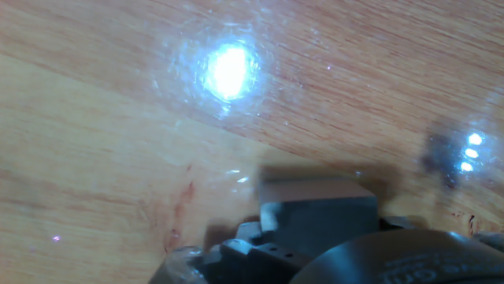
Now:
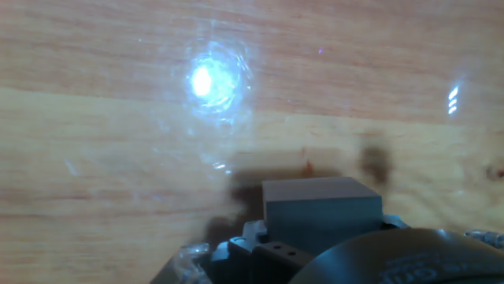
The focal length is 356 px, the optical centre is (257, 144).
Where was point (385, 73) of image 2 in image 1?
[318, 99]
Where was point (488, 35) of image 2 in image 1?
[469, 84]
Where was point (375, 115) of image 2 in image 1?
[292, 148]
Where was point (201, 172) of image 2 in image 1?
[51, 161]
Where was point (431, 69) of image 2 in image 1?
[379, 109]
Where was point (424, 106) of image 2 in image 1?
[358, 153]
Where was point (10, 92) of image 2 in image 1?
out of view
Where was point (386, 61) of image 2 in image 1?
[323, 83]
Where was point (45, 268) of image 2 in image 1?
out of view
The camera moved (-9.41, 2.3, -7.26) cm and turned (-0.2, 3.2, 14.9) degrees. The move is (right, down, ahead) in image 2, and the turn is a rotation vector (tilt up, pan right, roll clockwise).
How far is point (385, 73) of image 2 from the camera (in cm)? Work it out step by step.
In image 1: (318, 99)
Lens distortion: small
With the camera's turn undone = (318, 99) rotated by (0.2, -3.2, -14.9) degrees = (284, 87)
Disparity in x = 284 - 385 = -101 px
Pixels from centre = 284 - 257 = 27 px
Depth = (focal length * move right - pixels from centre * move ahead) / disparity = (356 * (-9.41) - 27 * (-7.26)) / (-101) = (-3349.96 - (-196.02)) / (-101) = -3153.94 / (-101) = 31.2 cm
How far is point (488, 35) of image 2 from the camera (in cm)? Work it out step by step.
In image 1: (469, 84)
Lens distortion: small
With the camera's turn undone = (469, 84) rotated by (0.2, -3.2, -14.9) degrees = (422, 36)
Disparity in x = 422 - 488 = -66 px
Pixels from centre = 422 - 257 = 165 px
Depth = (focal length * move right - pixels from centre * move ahead) / disparity = (356 * (-9.41) - 165 * (-7.26)) / (-66) = (-3349.96 - (-1197.9)) / (-66) = -2152.06 / (-66) = 32.6 cm
